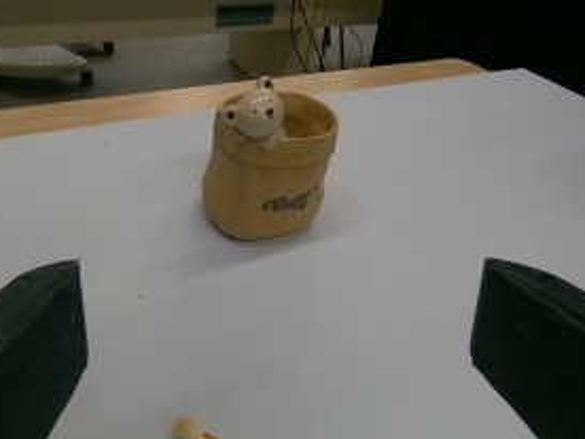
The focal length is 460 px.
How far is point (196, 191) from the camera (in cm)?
35.3
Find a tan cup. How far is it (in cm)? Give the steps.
Location: (263, 187)
Opposite edges: (212, 154), (324, 178)
Span in the image = sqrt((324 - 212)**2 + (178 - 154)**2) = 115 px
True span ~ 7.5 cm
Distance = focal length * true span / span in the image = 460 * 7.5 / 115 = 30.0 cm
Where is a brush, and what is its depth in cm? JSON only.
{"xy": [191, 435], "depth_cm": 20.9}
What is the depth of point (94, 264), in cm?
28.9
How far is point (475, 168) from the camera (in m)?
0.420
